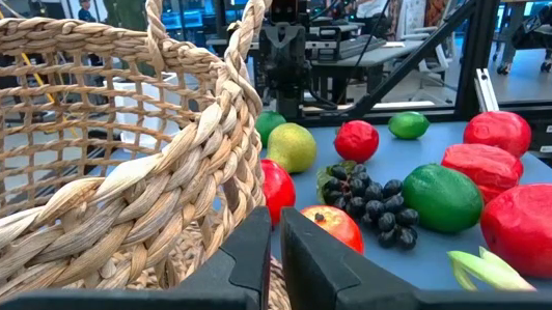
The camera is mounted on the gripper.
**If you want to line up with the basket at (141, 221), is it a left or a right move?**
Left

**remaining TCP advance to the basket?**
9 millimetres

